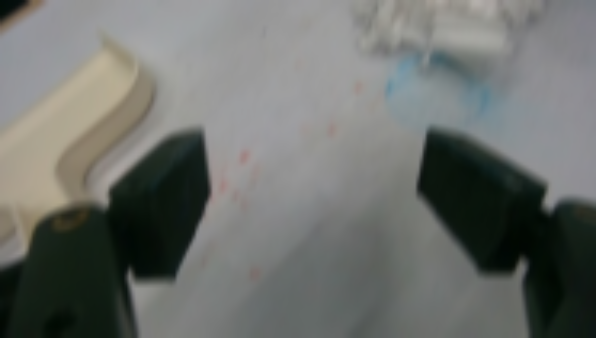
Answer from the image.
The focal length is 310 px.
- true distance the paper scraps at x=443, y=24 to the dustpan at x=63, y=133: 241 millimeters.
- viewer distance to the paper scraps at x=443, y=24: 156 millimeters.
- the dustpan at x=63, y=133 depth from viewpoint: 202 millimeters.
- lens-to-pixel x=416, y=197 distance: 126 millimeters.
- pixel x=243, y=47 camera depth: 201 millimeters.
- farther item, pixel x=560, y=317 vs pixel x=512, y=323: Pixel x=512, y=323.
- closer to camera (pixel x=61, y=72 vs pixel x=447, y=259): Pixel x=447, y=259.
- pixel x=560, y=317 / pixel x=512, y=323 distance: 54 millimeters.
